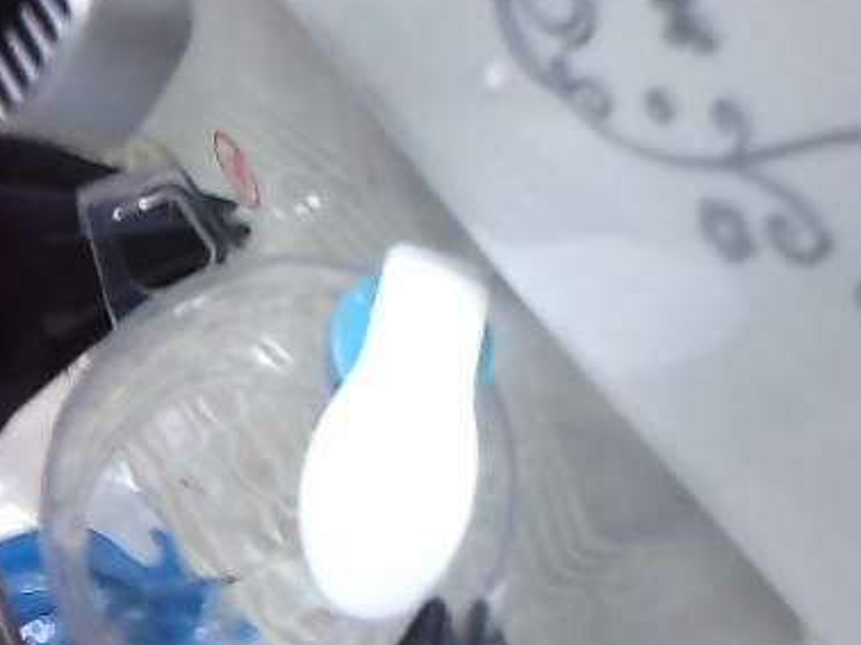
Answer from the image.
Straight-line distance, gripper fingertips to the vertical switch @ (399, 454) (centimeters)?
3.0 centimetres
